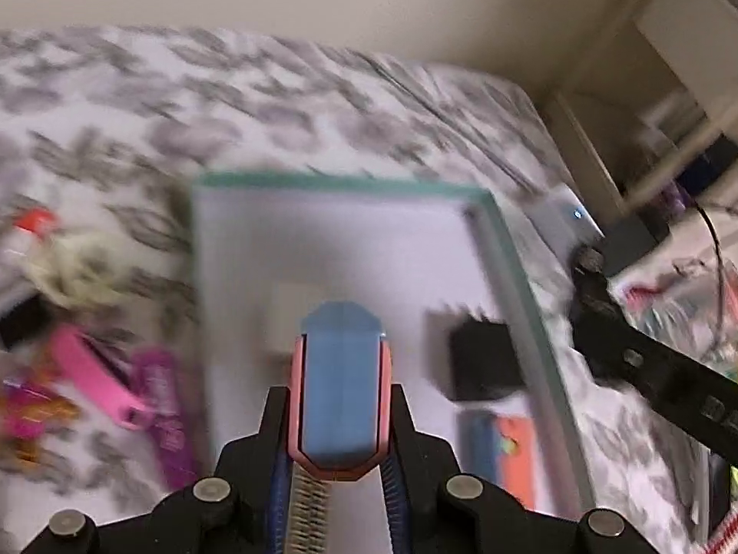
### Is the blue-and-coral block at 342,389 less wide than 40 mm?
yes

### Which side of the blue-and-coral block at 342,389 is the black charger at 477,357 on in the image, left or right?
right

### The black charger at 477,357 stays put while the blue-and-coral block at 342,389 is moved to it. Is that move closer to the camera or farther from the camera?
farther

